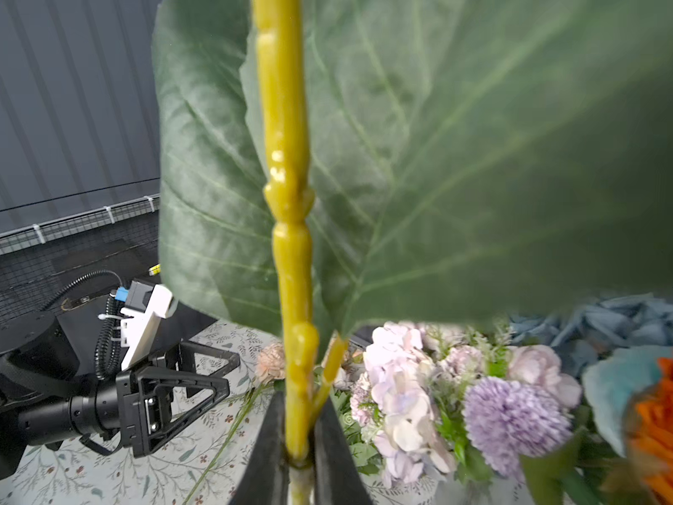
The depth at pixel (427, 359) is 11 in.
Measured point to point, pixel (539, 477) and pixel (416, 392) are 3 in apart.
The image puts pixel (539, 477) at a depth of 7 in.
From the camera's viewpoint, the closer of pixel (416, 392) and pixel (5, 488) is pixel (416, 392).
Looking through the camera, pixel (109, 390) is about 10 in away.
